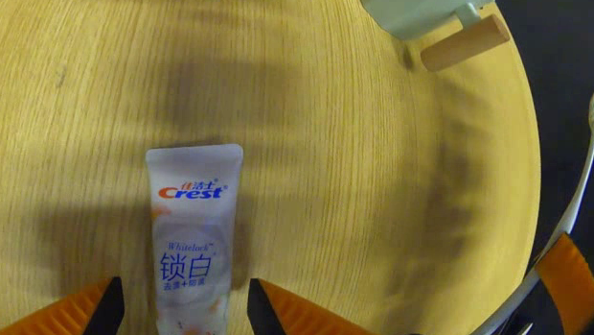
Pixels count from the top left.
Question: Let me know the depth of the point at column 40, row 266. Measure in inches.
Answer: The camera is 4.5 inches from the point at column 40, row 266.

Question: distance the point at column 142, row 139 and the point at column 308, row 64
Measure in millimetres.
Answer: Approximately 129 millimetres.

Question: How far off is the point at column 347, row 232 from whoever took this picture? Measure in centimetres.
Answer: Looks like 21.5 centimetres.

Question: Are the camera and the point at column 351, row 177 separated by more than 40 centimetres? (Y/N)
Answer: N

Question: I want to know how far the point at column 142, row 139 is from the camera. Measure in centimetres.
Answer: It's roughly 14.9 centimetres from the lens.

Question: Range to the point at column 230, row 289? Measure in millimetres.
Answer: The point at column 230, row 289 sits about 159 millimetres away.

